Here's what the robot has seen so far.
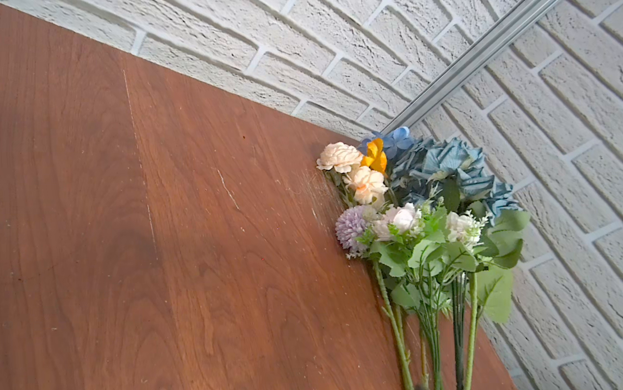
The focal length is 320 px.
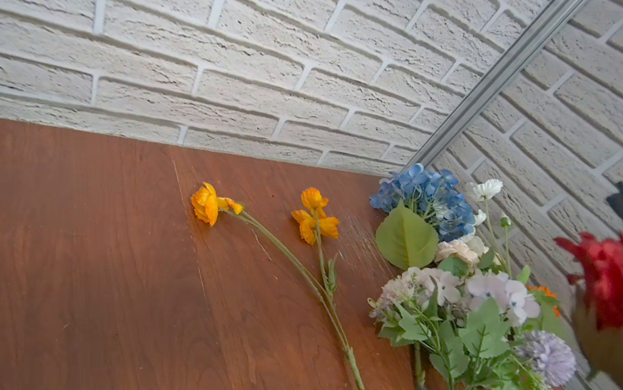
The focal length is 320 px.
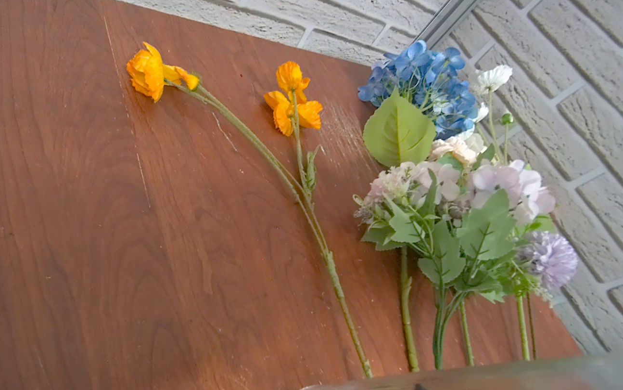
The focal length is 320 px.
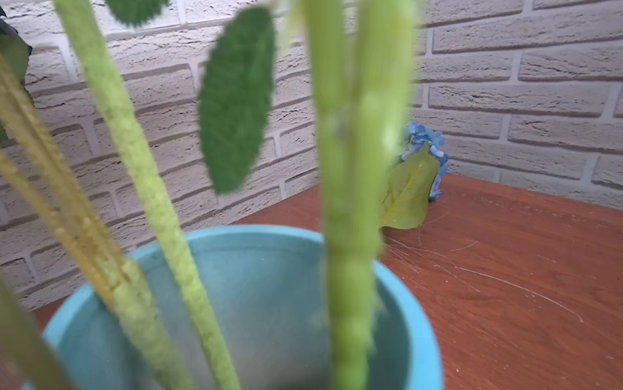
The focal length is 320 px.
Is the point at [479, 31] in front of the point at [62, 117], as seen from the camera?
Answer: nope
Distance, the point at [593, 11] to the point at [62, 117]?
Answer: 72.1 centimetres
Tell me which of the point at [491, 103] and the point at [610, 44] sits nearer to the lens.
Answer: the point at [610, 44]
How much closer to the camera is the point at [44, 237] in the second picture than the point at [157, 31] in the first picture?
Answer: 11.8 centimetres
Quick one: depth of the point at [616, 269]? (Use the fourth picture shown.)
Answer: 42.8 centimetres
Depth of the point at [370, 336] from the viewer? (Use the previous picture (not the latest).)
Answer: 32.1 centimetres
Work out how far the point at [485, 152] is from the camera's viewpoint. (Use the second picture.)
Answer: 77.0 centimetres
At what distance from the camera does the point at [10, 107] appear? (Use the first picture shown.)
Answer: 23.2 centimetres
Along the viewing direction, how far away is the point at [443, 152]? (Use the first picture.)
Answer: 51.1 centimetres
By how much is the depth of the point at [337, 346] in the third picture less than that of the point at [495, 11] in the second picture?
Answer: 35.4 centimetres
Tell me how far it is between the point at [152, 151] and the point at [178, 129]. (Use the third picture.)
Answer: 4.1 centimetres
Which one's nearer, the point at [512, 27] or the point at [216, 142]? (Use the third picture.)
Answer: the point at [216, 142]
